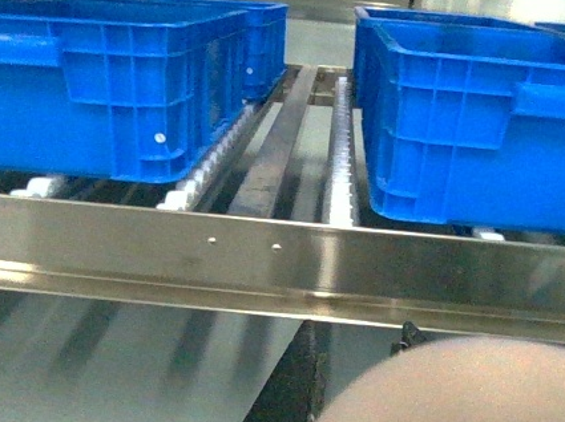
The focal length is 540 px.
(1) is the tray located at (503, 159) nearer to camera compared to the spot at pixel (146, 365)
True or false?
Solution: true
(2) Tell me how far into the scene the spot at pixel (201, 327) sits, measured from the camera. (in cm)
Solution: Around 87.8 centimeters.
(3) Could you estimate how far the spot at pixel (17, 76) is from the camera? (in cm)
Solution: 53.0 centimeters, roughly.
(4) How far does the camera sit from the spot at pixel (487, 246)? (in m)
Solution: The camera is 0.454 meters from the spot at pixel (487, 246).
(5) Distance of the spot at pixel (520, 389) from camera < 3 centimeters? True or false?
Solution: false
